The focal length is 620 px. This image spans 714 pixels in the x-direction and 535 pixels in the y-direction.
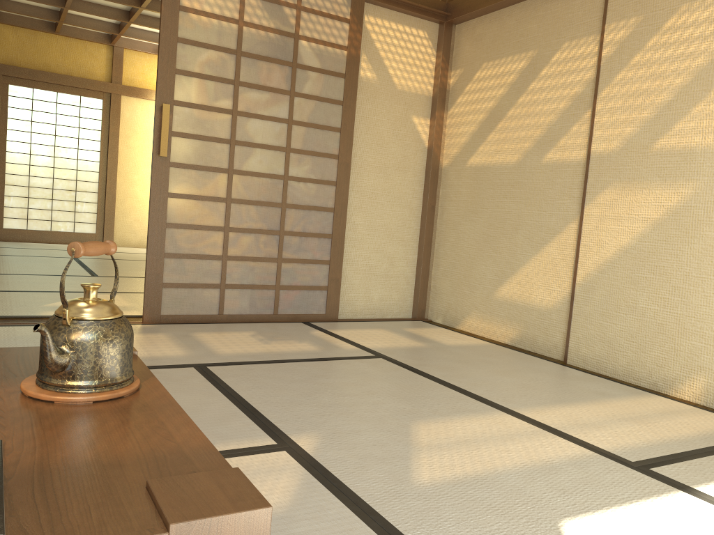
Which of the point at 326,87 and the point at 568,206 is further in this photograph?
the point at 326,87

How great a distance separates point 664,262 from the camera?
3091mm

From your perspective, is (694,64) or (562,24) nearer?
(694,64)

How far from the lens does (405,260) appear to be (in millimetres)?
4708

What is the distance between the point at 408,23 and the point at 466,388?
287cm

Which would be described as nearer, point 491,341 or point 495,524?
point 495,524

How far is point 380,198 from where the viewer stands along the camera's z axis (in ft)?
14.9

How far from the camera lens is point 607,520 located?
161 centimetres

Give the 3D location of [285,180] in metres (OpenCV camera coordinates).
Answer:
(-0.47, -0.57, 4.03)

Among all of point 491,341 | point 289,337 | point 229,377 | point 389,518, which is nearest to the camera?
point 389,518

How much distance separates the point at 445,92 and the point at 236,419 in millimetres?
3286

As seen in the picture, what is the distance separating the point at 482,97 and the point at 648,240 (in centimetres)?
168

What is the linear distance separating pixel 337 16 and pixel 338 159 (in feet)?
3.07

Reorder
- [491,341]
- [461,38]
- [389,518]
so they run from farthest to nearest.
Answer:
[461,38] → [491,341] → [389,518]

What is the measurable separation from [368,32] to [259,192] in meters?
1.42

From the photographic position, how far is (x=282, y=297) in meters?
4.11

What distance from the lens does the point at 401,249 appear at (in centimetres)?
467

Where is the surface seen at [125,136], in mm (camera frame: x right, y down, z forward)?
(-3424, -1941, 9133)

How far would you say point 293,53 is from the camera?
13.0ft

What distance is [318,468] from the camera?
1778 mm

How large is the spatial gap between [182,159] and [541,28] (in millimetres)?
2367

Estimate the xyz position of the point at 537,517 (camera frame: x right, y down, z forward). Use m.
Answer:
(0.46, 0.64, 1.59)

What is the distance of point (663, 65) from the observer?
3.13 m
